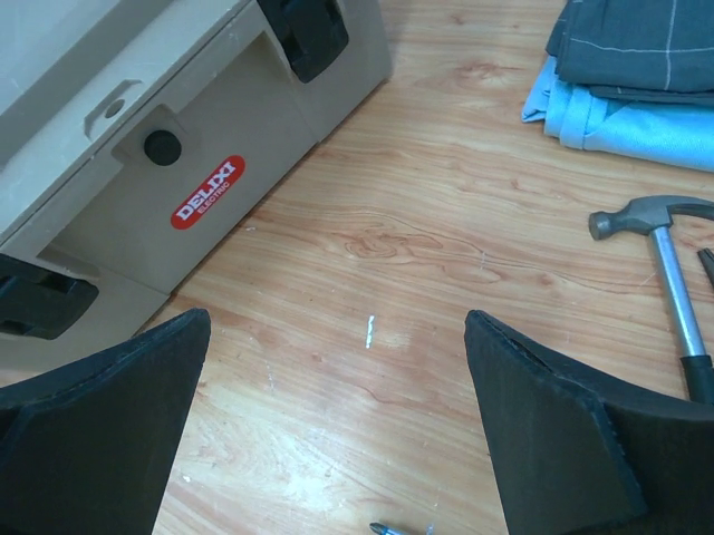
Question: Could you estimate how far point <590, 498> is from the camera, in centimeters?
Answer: 7.2 centimeters

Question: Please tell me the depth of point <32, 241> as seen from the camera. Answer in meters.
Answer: 0.249 meters

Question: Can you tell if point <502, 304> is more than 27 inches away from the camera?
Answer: no

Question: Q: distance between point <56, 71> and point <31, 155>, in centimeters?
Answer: 5.2 centimeters

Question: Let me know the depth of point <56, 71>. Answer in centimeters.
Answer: 25.5 centimeters

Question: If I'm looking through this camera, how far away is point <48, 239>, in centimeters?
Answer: 25.5 centimeters

